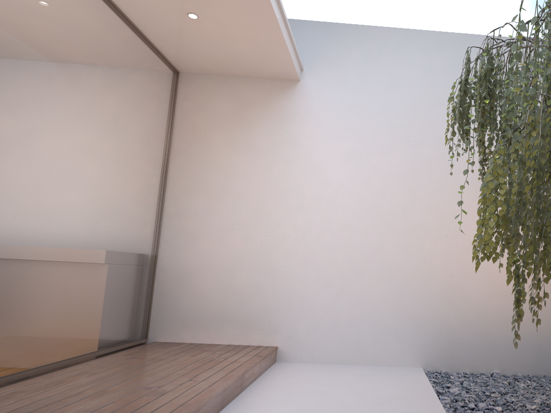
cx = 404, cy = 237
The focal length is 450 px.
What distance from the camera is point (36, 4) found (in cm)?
247

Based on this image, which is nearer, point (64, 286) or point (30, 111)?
point (30, 111)

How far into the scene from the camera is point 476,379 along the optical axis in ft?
12.5

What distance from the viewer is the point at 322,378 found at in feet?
11.4

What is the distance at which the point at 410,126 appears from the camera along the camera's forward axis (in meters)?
4.29

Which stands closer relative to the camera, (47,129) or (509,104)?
(509,104)

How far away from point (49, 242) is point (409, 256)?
2.63 metres

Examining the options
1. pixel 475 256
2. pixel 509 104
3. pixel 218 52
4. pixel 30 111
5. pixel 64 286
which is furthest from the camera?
pixel 218 52

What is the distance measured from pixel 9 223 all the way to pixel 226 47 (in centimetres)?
206

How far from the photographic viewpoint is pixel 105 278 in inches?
130

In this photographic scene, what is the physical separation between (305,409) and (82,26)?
2.78m

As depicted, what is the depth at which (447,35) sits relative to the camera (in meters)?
4.39

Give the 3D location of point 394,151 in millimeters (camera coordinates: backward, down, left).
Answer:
(-4263, -808, 93)

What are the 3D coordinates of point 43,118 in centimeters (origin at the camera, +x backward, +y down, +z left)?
(-258, -68, 206)

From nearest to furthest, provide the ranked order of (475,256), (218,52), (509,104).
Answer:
(475,256)
(509,104)
(218,52)

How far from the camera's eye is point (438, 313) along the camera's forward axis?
4158 mm

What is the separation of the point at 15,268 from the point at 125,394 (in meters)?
0.95

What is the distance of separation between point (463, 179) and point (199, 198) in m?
2.43

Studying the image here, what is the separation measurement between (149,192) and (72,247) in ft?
3.35

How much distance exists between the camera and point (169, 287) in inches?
159

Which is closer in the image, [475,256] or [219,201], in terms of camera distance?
[475,256]

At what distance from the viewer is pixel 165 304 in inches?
158

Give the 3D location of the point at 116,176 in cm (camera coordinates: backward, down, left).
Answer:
(-333, -45, 212)
